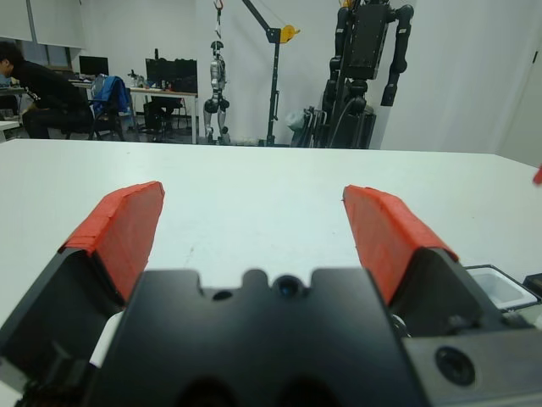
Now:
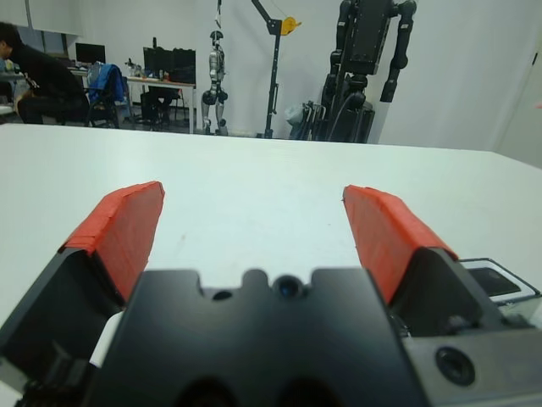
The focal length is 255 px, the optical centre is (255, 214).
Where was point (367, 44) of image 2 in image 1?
[366, 50]
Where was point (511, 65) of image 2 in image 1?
[511, 66]
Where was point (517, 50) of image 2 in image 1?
[516, 51]
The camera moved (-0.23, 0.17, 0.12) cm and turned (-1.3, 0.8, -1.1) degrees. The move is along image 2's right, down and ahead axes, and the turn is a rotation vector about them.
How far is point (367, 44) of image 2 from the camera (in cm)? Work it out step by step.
In image 1: (366, 50)
Lens distortion: small
Corrected for the turn = (366, 50) rotated by (1.3, -0.8, 1.1) degrees = (367, 45)
Disparity in y = 45 - 44 = 1 px, too small to triangulate
Depth ≈ 105.4 cm
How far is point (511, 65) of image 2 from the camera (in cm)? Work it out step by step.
In image 1: (511, 66)
Lens distortion: too large to triangulate
Depth ≈ 181.4 cm
